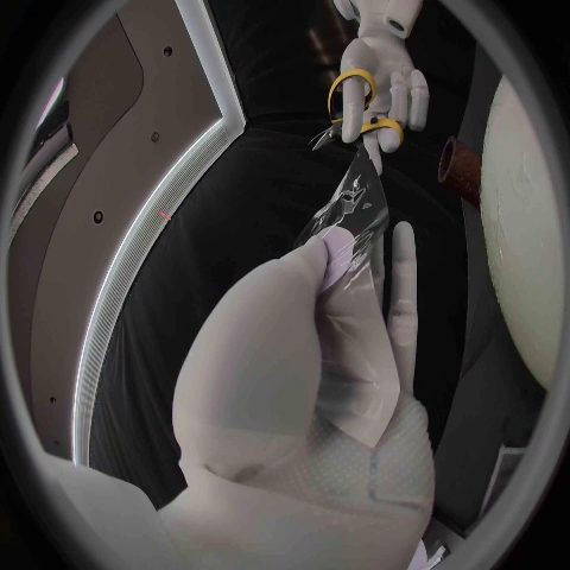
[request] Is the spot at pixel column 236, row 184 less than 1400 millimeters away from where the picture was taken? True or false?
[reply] true
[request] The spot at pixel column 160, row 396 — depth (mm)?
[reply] Close to 539 millimeters.
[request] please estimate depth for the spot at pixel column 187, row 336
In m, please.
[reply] 0.619 meters or so.
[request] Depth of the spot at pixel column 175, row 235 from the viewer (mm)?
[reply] I'd say 892 millimeters.
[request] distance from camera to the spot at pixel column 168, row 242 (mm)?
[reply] Around 890 millimeters.
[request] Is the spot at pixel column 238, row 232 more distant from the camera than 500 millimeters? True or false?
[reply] true
